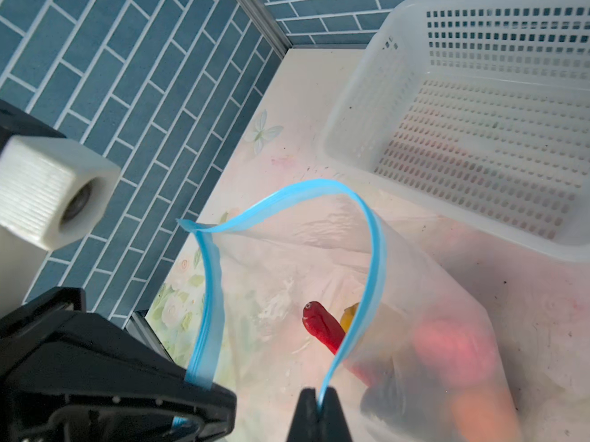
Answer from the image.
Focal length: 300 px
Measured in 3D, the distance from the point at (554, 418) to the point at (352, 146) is 384mm.
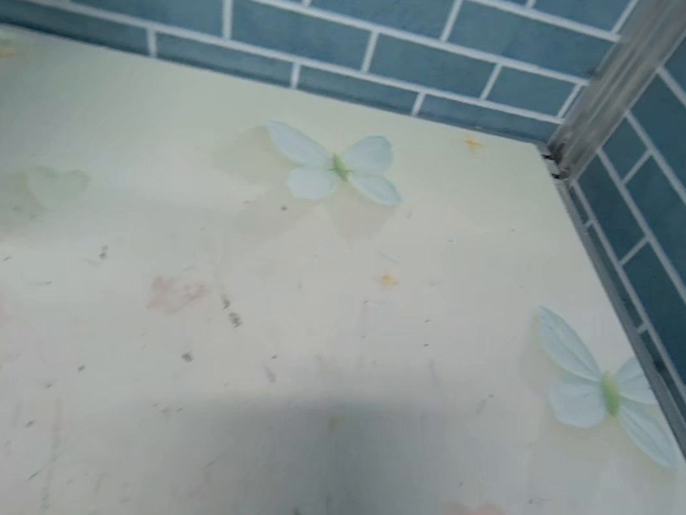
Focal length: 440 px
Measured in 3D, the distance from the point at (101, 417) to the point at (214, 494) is 61mm.
